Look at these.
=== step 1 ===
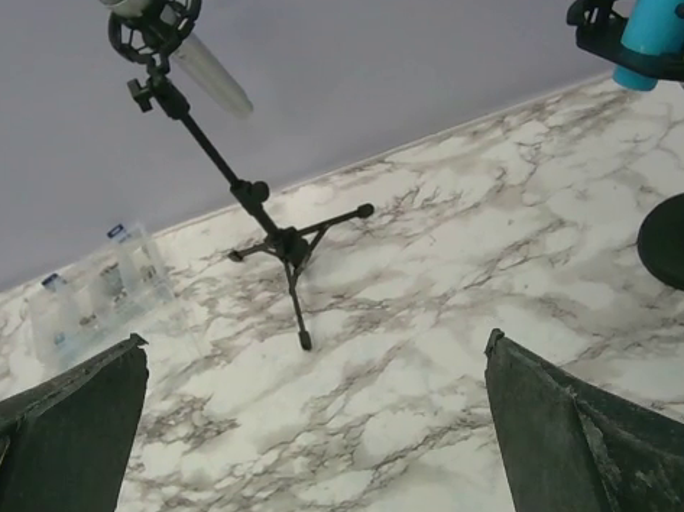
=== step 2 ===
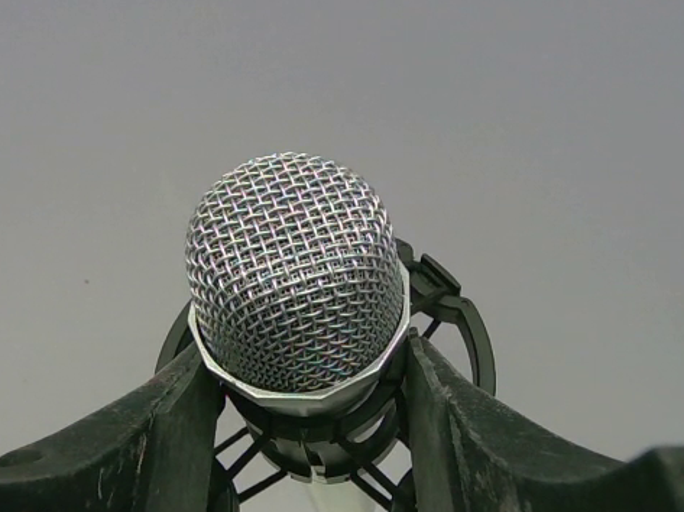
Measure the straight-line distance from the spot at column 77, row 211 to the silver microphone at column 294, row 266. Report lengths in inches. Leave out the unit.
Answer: 6.7
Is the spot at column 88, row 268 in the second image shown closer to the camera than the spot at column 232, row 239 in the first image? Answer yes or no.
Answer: yes
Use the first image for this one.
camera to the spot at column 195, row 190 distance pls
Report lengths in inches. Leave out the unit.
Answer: 31.5
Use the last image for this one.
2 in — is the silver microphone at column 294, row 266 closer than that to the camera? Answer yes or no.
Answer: no
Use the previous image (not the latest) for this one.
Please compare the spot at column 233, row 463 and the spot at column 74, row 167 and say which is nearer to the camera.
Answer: spot at column 233, row 463
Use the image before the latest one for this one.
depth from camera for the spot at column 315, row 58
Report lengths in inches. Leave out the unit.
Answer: 26.1
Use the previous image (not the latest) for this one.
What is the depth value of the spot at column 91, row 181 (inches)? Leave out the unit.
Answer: 30.5
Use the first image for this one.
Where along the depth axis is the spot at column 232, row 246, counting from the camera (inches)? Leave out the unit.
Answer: 30.4
